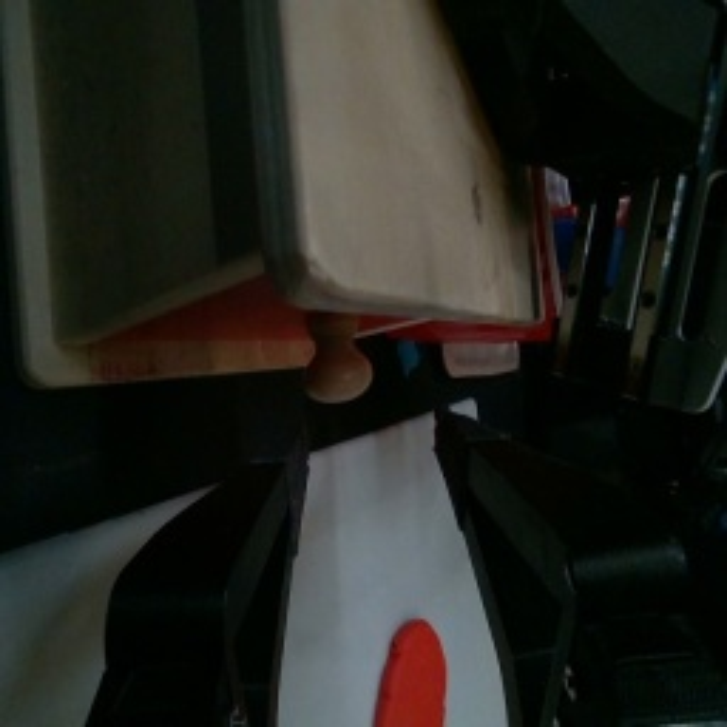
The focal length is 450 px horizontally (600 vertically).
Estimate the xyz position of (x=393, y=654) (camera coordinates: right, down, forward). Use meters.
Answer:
(0.015, 0.120, 0.248)

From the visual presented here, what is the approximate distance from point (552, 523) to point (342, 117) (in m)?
0.064

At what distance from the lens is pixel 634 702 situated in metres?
0.065

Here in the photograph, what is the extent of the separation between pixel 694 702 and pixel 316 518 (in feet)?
0.550

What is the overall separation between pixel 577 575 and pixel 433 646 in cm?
22.8

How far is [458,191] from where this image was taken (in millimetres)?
111

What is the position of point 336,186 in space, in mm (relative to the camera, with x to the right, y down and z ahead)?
(-5, -21, 69)

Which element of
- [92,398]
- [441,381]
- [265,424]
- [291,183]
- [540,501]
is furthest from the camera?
[441,381]

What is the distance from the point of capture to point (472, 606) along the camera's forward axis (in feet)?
1.098

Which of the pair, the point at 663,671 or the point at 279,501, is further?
the point at 279,501

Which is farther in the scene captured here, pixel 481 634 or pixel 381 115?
pixel 481 634

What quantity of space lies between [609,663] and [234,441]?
0.145m

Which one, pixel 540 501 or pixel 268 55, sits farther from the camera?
pixel 540 501

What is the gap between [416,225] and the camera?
91 mm

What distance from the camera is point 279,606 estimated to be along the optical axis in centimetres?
10.9

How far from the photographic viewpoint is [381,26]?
0.280ft

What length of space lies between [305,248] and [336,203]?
0.010m

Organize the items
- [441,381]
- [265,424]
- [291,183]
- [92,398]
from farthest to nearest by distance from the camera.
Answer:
[441,381] → [265,424] → [92,398] → [291,183]

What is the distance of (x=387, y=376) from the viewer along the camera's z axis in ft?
0.898

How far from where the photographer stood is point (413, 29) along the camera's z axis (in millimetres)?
97

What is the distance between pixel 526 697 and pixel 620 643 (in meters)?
0.038

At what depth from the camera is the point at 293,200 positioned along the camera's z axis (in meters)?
0.062

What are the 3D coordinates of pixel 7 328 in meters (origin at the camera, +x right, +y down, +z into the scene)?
(-0.098, -0.009, 0.120)
